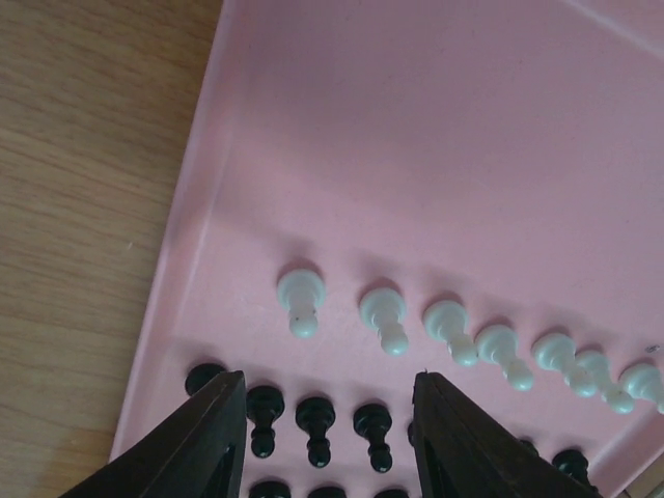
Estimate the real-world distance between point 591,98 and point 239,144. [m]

0.102 m

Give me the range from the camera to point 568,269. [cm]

14.3 cm

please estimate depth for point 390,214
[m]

0.127 m

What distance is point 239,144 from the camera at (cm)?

11.2 cm

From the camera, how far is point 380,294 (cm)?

13.6 cm

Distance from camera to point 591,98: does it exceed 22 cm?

nope

